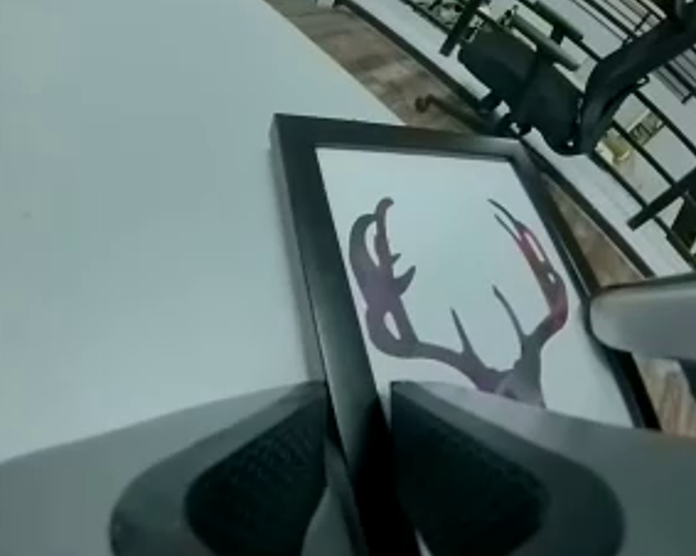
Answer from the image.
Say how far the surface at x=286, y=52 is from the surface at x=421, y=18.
237.9 centimetres.

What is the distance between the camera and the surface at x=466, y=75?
179.7 centimetres.

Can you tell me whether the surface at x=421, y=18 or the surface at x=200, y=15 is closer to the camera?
The surface at x=200, y=15.

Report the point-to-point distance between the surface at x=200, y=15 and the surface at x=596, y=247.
196.5 centimetres.

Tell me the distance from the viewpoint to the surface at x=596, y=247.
164.1 centimetres.

